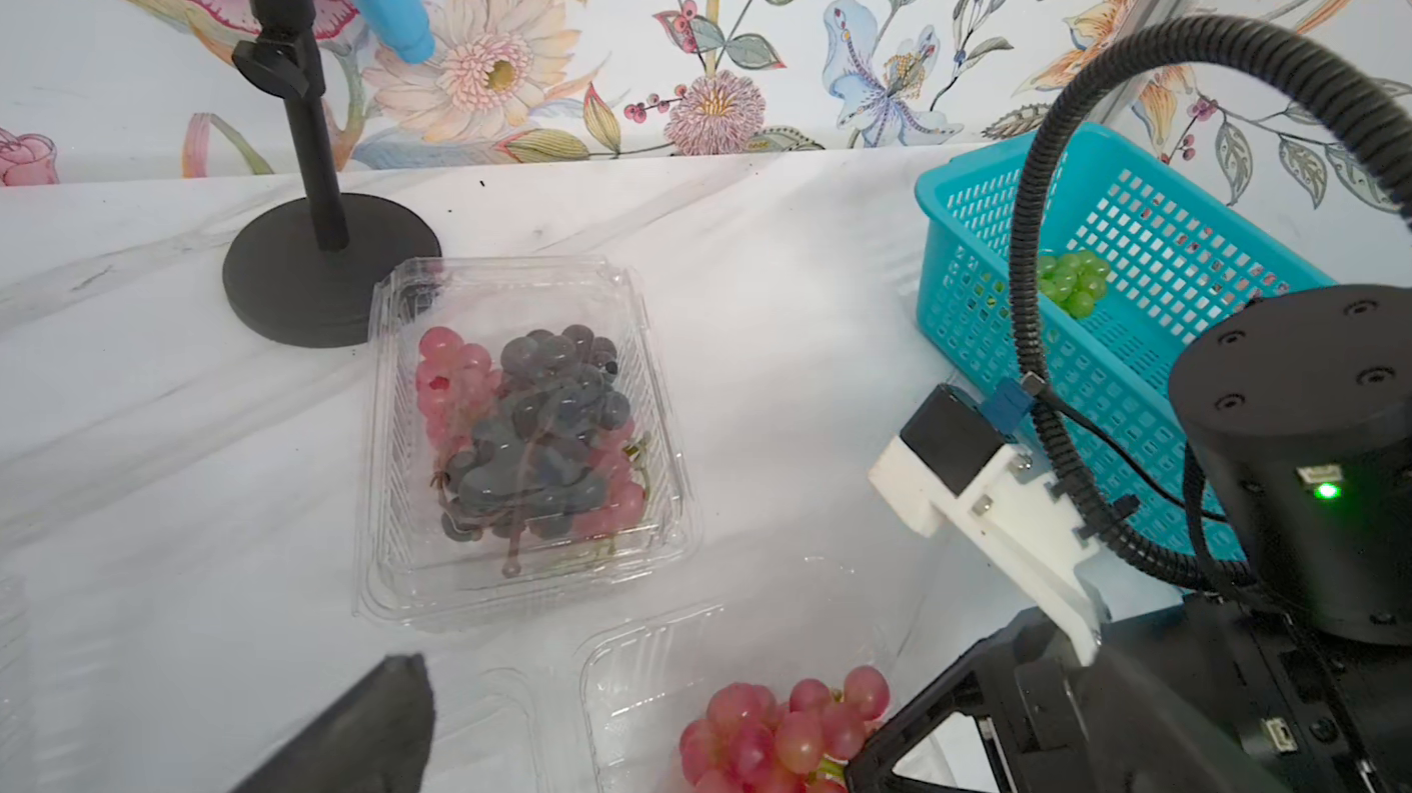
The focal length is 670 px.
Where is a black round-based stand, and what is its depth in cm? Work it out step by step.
Pixel: (297, 290)
Opposite edges: (262, 334), (377, 197)
Size in the image = √((377 − 262)² + (334 − 197)²) = 179 px
Real size ≈ 10.3 cm
Depth = focal length × real size ÷ size in the image = 670 × 10.3 ÷ 179 = 38.6 cm
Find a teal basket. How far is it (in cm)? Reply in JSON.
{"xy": [1192, 261], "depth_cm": 53.2}
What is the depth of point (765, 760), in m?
0.250
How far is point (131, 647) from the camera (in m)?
0.260
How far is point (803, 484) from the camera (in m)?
0.386
